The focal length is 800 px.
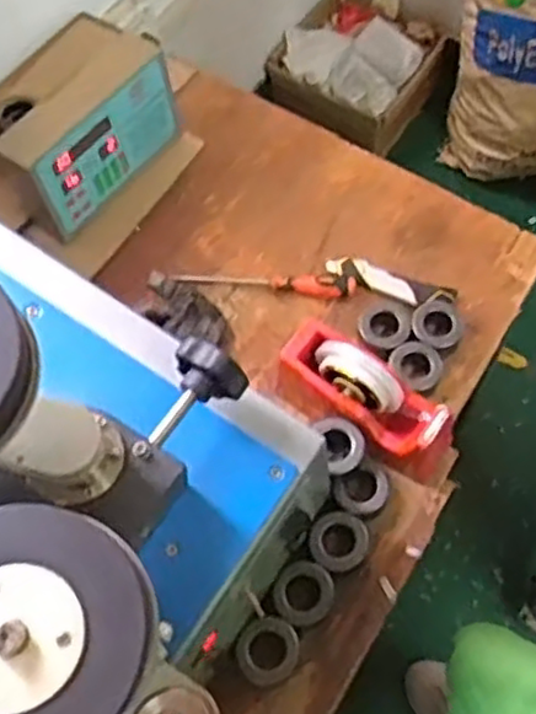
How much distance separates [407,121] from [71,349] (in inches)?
48.02

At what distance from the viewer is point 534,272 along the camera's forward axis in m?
0.973

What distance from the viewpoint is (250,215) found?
1.019m

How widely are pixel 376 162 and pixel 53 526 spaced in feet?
2.400

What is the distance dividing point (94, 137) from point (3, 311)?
51.8 centimetres

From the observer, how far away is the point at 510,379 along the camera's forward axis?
1.601 meters

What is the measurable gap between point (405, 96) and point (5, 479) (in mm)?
1333

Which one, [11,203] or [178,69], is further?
[178,69]

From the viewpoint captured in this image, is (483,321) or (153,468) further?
(483,321)

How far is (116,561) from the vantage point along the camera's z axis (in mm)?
447

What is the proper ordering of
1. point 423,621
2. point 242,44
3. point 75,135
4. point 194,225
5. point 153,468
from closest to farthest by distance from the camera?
point 153,468, point 75,135, point 194,225, point 423,621, point 242,44

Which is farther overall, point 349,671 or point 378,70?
point 378,70

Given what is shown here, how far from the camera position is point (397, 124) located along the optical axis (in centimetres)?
171.8

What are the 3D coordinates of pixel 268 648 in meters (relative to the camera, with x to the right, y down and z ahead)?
(0.003, 0.279, 0.780)

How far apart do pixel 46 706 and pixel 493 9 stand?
4.685 ft

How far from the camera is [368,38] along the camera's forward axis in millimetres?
1712

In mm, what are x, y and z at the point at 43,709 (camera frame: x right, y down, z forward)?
(-109, 173, 413)

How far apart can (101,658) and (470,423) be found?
1.259 m

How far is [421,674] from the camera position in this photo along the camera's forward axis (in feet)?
4.259

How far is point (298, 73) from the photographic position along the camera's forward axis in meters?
1.726

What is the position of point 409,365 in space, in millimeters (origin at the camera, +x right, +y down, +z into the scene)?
(166, 9, 912)

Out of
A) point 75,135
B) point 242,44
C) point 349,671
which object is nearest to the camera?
point 349,671

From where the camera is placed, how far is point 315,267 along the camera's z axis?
1004 mm
